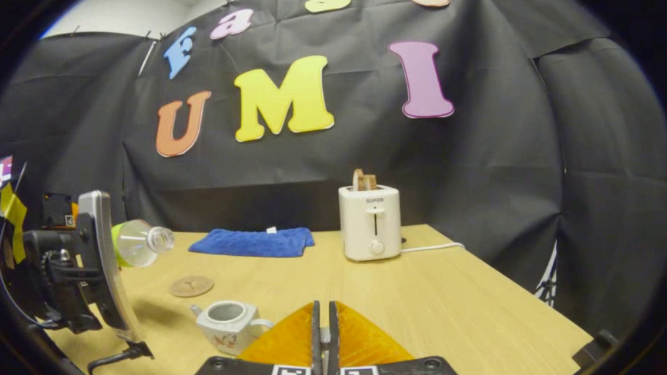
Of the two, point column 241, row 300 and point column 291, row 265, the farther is point column 291, row 265.
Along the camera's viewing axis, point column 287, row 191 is 733 millimetres out.
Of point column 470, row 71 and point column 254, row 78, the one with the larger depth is point column 254, row 78.
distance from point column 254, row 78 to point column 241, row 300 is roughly 824 millimetres
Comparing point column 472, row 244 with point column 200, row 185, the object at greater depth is point column 200, row 185.
